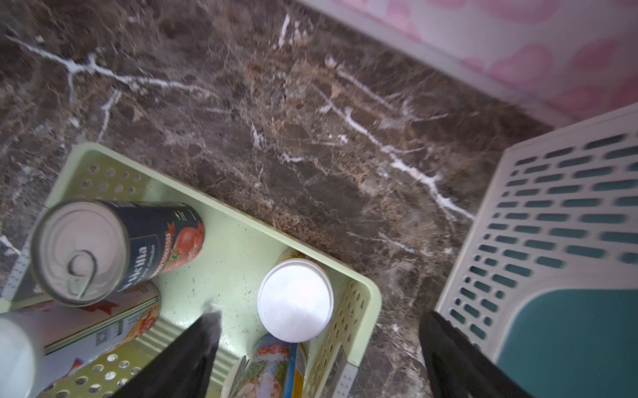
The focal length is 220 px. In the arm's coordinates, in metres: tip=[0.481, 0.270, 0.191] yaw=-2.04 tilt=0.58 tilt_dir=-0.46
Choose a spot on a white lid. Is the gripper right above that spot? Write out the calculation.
White lid: at (295, 300)
Spot straight below the gripper: (318, 275)
Offset right in the image ≈ -0.019 m
Offset up in the image ≈ -0.020 m
Image right, in the arm's axes = (cos(yaw), sin(yaw)) = (cos(-2.04), sin(-2.04)) = (-0.452, -0.892)
Image up, in the arm's axes = (-sin(yaw), cos(yaw)) = (0.892, -0.452)
Move = offset right * image right + offset up * image up = -0.019 * (-0.452, -0.892) + (-0.020) * (0.892, -0.452) = (-0.009, 0.026) m
Target = tip + move = (0.481, 0.270) + (-0.009, 0.026) = (0.472, 0.296) m
Length of the move = sqrt((-0.009)^2 + 0.026^2) = 0.028 m
Lined up (within 0.02 m)? 0.028 >= 0.02, so no
